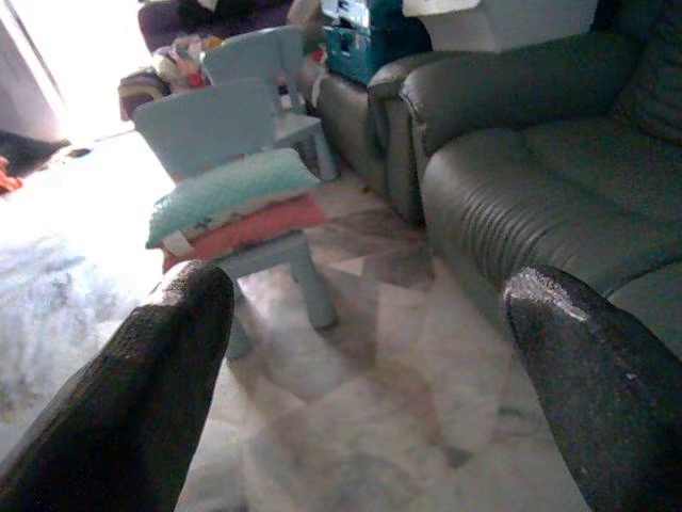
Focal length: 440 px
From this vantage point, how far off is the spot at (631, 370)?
0.064 m
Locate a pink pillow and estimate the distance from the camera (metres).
(246, 228), 1.078 m
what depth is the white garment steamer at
Not in frame
